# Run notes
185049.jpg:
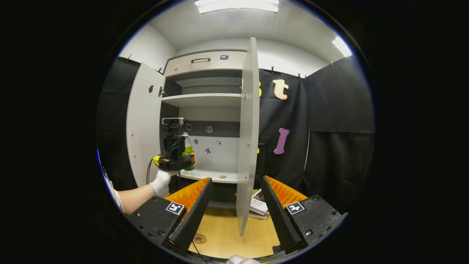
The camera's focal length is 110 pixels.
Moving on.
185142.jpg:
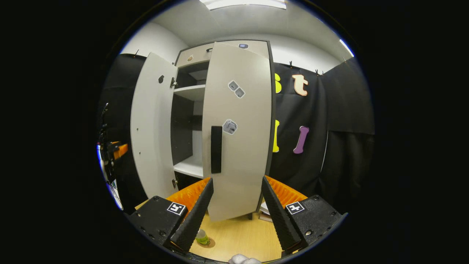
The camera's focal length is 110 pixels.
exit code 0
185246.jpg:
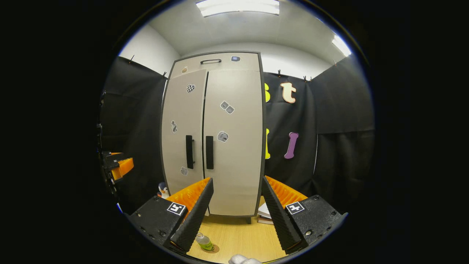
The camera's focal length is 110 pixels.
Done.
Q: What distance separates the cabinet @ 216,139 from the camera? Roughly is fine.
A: About 45 cm
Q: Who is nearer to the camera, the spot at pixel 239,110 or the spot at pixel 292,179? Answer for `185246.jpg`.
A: The spot at pixel 239,110
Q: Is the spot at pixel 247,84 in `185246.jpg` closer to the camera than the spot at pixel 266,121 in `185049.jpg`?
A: Yes
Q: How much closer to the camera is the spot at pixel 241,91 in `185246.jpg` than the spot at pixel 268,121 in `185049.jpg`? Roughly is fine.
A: 58 cm
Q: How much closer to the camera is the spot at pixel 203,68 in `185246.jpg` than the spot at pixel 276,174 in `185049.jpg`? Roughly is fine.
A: 68 cm
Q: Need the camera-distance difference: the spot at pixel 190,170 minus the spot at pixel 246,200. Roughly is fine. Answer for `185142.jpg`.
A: About 11 cm
